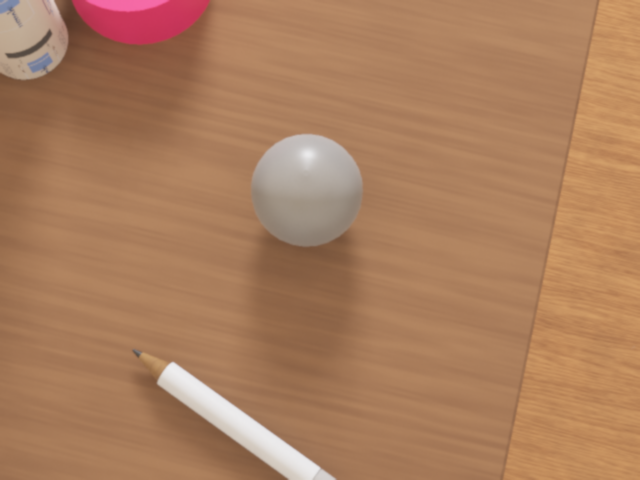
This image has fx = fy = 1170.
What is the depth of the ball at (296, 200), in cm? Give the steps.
Physical size ~ 6.5 cm
Edges: (267, 229), (346, 151)
Size in pixels = sqrt((346 - 267)**2 + (229 - 151)**2) = 111 px
Depth = focal length * physical size / size in pixels = 1170 * 6.5 / 111 = 68.5 cm
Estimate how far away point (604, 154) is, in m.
1.708
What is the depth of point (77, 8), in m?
0.753
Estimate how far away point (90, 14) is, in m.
0.737
